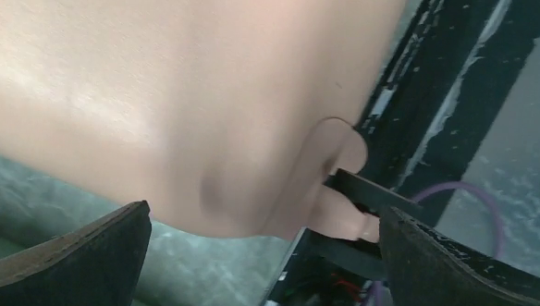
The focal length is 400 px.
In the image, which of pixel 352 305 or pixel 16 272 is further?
pixel 352 305

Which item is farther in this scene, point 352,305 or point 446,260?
point 352,305

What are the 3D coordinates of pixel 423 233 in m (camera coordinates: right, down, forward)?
(0.042, 0.022, 0.108)

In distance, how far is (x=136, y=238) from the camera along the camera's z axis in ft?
0.450

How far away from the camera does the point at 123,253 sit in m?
0.126

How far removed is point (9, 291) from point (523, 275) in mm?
104

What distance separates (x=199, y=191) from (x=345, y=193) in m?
0.078

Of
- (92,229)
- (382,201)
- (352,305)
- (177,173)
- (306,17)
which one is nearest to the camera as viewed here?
(92,229)

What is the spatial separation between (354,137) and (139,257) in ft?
0.405

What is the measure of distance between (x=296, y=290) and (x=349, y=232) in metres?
0.207

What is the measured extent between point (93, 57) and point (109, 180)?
61mm

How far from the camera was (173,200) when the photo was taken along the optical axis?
198 mm

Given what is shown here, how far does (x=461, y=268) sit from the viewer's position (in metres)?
0.085

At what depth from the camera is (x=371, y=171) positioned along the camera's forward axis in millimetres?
407

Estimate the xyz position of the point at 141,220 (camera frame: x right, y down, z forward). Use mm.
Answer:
(-46, 24, 143)

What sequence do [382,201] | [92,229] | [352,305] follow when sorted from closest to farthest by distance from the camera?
[92,229], [382,201], [352,305]

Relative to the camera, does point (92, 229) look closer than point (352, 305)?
Yes

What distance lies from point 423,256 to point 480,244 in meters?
0.368

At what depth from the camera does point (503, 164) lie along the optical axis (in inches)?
16.05

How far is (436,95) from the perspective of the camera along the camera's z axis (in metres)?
0.402

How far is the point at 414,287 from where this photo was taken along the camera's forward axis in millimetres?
109

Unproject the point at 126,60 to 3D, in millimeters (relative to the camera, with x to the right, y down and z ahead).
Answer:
(-61, -39, 170)

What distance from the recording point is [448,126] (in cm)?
40.2
